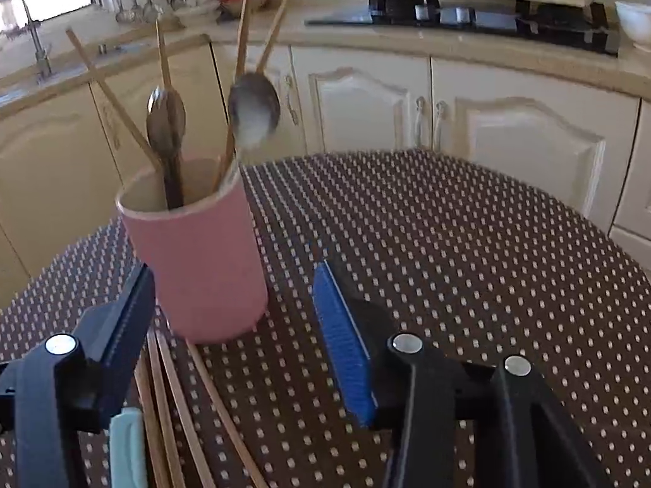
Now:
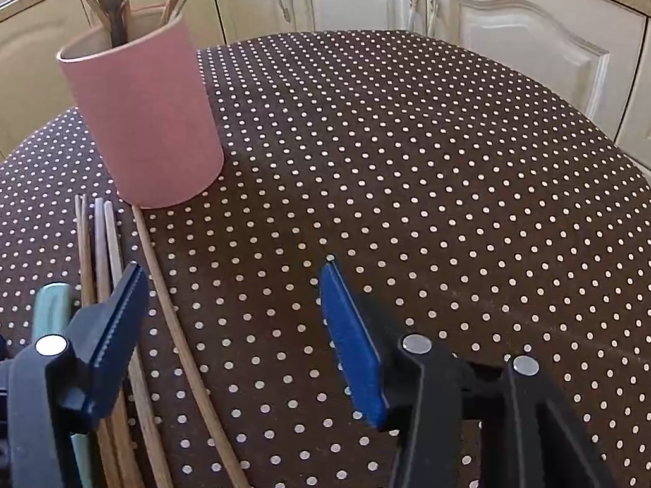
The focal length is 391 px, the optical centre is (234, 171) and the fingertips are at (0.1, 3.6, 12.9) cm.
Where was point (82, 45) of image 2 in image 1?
[137, 189]
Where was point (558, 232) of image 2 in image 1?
[565, 338]
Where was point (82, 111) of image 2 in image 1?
[139, 258]
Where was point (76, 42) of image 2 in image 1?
[131, 185]
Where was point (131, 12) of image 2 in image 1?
[183, 161]
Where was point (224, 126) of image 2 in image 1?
[264, 260]
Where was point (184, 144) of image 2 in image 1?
[238, 290]
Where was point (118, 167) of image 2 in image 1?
[174, 309]
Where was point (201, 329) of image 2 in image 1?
[268, 453]
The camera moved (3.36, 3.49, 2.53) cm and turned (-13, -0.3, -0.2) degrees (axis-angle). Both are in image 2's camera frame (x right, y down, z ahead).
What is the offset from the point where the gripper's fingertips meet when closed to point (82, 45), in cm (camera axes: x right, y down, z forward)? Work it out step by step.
In image 1: (137, 189)
Lens distortion: too large to triangulate
Estimated depth ≈ 22.8 cm
Right of the camera ≈ -9.7 cm
Down from the camera ≈ -8.1 cm
From the fingertips = (right, down, depth) − fingertips = (-9.7, -8.1, 22.8) − (0.1, 3.6, 12.9) = (-9.8, -11.7, 9.9) cm
Would the fingertips close on that exact spot? no
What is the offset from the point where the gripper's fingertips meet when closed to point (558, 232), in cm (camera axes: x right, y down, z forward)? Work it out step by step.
In image 1: (565, 338)
Lens distortion: too large to triangulate
Estimated depth ≈ 16.2 cm
Right of the camera ≈ 18.3 cm
Down from the camera ≈ 3.4 cm
From the fingertips = (right, down, depth) − fingertips = (18.3, 3.4, 16.2) − (0.1, 3.6, 12.9) = (18.2, -0.2, 3.3) cm
Would the fingertips close on that exact spot? no
